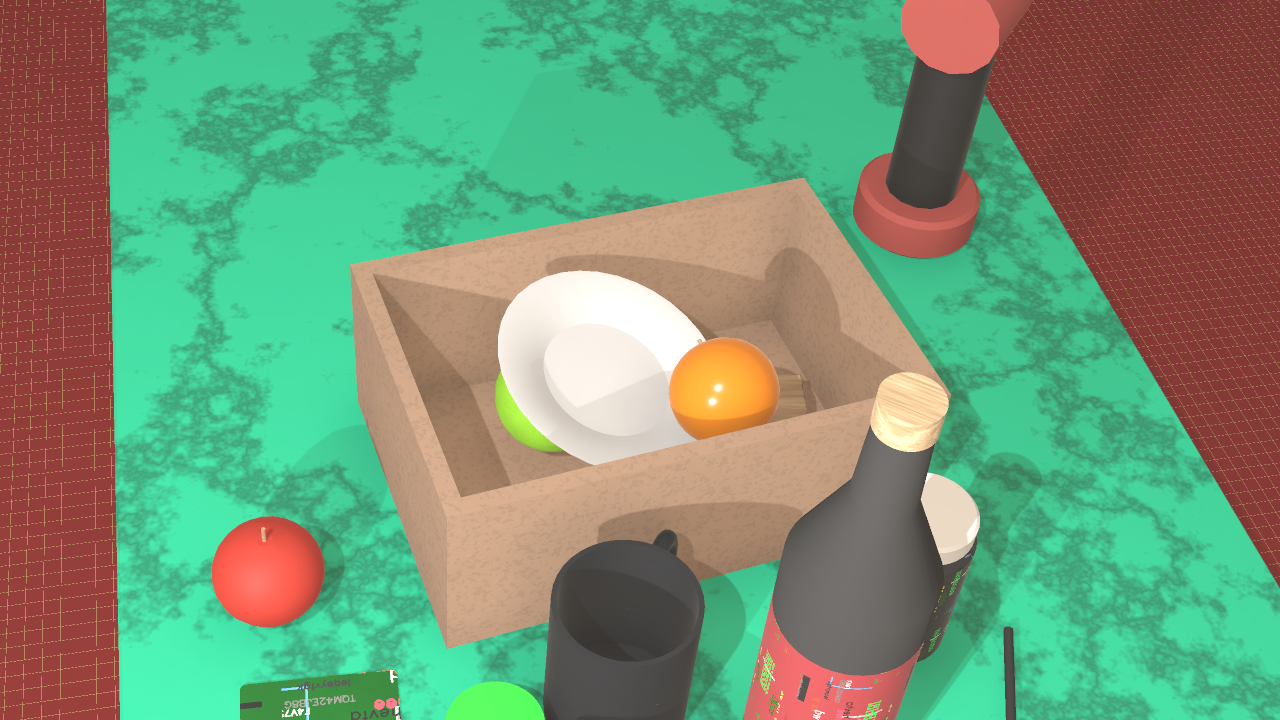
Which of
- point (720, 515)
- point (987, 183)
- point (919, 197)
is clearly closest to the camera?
point (720, 515)

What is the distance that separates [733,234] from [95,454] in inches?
42.46

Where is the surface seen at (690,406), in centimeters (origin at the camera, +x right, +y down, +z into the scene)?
(2.9, 2.6, 93.7)

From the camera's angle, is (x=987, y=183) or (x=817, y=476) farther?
(x=987, y=183)

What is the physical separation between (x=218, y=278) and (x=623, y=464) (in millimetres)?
388

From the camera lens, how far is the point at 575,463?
1.044 m

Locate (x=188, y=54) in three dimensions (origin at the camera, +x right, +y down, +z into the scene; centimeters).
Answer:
(-35.6, -24.1, 130.6)

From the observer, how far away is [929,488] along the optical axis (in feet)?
2.991

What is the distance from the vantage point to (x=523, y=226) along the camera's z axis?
3.933ft

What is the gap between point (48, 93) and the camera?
91.64 inches

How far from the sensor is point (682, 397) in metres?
0.940

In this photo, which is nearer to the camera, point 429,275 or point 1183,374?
point 429,275

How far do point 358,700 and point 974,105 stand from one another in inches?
22.58

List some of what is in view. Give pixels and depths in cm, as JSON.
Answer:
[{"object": "plate", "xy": [595, 363], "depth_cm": 99.1}, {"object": "mug", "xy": [626, 624], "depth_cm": 93.7}]

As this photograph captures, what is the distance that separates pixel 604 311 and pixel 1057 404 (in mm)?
328

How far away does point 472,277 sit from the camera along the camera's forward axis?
1012 mm

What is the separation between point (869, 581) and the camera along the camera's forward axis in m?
0.740

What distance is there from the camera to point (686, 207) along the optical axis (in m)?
1.044
